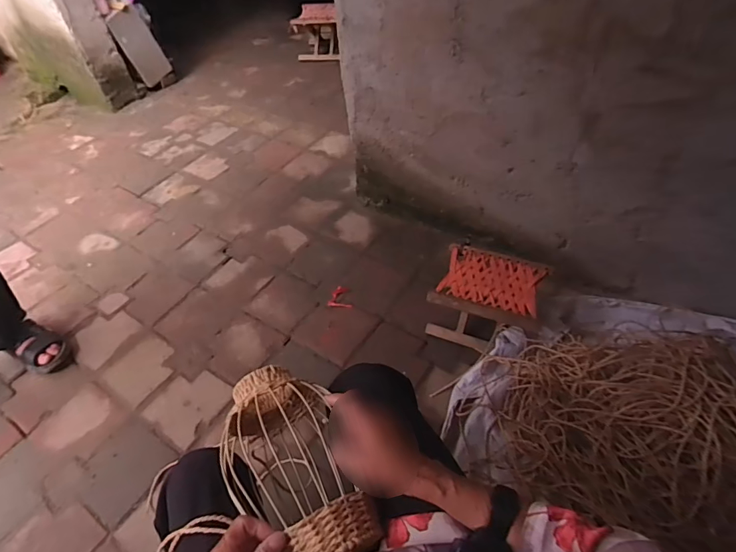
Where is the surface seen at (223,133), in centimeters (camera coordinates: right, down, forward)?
(-75.3, -74.7, 225.0)

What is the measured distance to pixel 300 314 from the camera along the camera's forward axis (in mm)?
1382

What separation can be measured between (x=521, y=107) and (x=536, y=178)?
217 mm

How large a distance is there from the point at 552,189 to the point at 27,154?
2.593 meters

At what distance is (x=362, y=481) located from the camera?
51.4 centimetres

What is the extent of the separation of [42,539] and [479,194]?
1.478 metres

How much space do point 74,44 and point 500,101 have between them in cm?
230.3

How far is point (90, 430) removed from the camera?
1165 millimetres

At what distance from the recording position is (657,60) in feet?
2.919

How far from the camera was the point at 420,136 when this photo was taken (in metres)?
1.386

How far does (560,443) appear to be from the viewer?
965mm

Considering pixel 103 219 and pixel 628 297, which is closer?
pixel 628 297

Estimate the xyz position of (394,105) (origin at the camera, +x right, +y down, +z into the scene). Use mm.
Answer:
(82, -535, 1349)

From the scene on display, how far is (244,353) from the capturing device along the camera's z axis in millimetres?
1291

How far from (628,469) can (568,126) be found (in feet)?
2.562

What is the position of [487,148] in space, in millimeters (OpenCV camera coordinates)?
(352, -377, 1273)

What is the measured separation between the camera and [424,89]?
4.087ft

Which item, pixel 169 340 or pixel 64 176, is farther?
pixel 64 176

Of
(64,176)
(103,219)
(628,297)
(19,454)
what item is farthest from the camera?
(64,176)

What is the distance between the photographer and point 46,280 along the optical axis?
5.099ft

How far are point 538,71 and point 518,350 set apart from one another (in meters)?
0.703

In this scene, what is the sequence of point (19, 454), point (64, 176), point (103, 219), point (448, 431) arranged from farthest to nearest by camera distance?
point (64, 176)
point (103, 219)
point (19, 454)
point (448, 431)

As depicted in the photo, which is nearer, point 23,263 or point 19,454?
point 19,454
